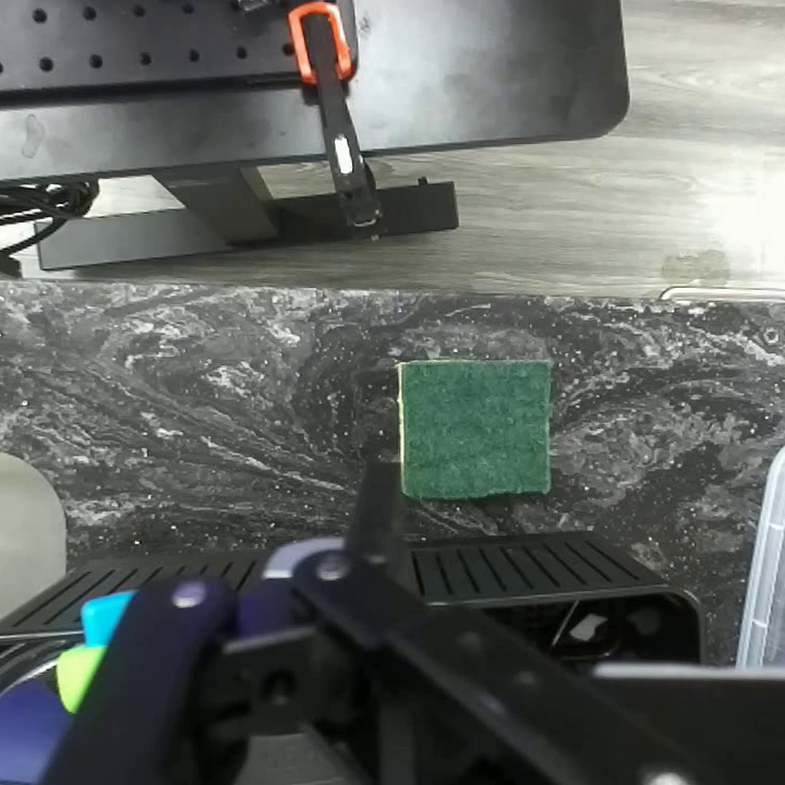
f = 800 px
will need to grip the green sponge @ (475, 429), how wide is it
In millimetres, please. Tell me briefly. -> The true width of the green sponge @ (475, 429) is 82 mm.
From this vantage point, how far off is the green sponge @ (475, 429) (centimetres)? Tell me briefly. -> The range from the camera to the green sponge @ (475, 429) is 43.0 cm.
